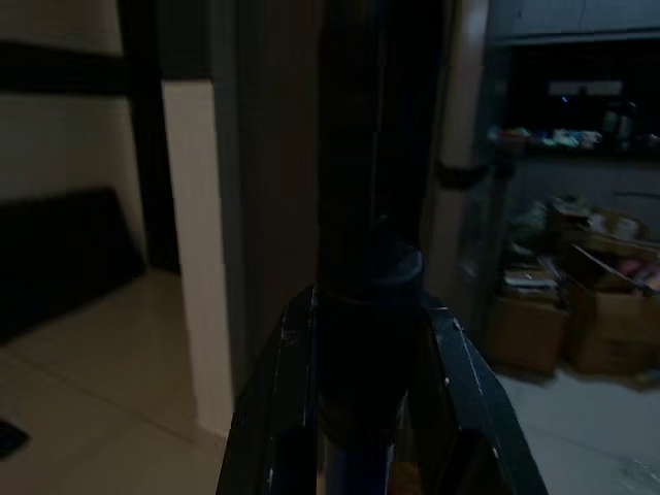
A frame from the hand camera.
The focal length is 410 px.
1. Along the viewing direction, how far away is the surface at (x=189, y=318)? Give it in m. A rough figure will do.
1.05
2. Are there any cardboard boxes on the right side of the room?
Yes, there are cardboard boxes on the floor on the right.
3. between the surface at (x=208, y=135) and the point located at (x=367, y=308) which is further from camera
surface at (x=208, y=135)
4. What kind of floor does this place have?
Pale, shiny tiled floor
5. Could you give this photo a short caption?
Dark gripper in a dimly lit room
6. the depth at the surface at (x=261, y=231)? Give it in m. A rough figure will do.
0.96
